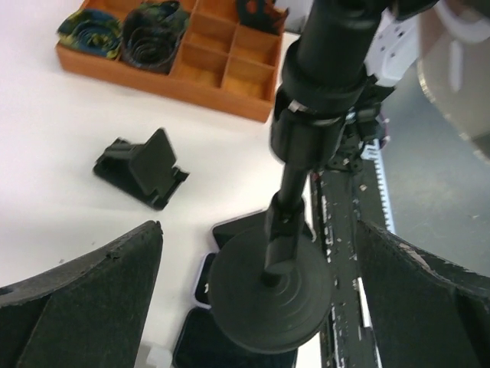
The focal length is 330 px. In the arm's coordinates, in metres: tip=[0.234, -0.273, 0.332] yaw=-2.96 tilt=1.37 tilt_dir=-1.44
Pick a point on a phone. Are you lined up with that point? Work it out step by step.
Phone: pixel (205, 350)
Where the gripper would land, going straight down: (220, 289)
Gap right in the image ≈ 0.001 m
Gap up in the image ≈ -0.044 m
Image right, in the arm's axes = (cos(yaw), sin(yaw)) = (cos(-2.96), sin(-2.96)) = (-0.984, -0.181)
Image up, in the arm's axes = (-sin(yaw), cos(yaw)) = (0.181, -0.984)
Move = gap right × image right + gap up × image up = 0.001 × (-0.984, -0.181) + (-0.044) × (0.181, -0.984) = (-0.009, 0.043) m
Target = tip + move = (0.234, -0.273) + (-0.009, 0.043) = (0.225, -0.230) m
Length of the move = √((-0.009)² + 0.043²) = 0.044 m
Lined up (within 0.02 m)? 0.044 ≥ 0.02, so no
